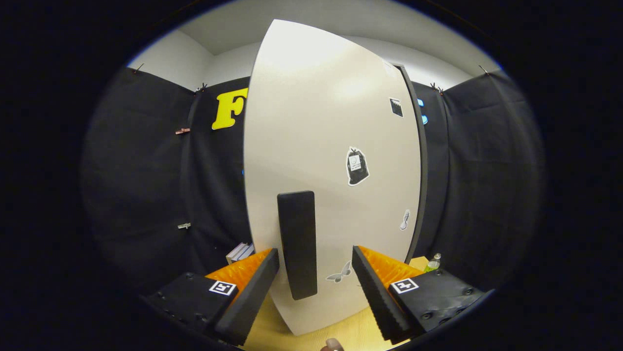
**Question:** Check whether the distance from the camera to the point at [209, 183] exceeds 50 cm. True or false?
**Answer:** True.

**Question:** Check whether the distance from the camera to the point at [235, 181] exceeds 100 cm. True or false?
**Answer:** False.

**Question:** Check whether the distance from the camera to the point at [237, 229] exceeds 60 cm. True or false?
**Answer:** True.

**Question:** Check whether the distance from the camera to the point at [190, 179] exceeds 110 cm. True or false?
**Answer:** False.

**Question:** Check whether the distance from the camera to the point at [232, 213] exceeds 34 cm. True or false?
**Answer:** True.

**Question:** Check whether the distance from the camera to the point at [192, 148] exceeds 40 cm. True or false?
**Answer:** True.

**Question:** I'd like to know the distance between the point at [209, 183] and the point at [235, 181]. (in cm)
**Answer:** Around 17 cm.

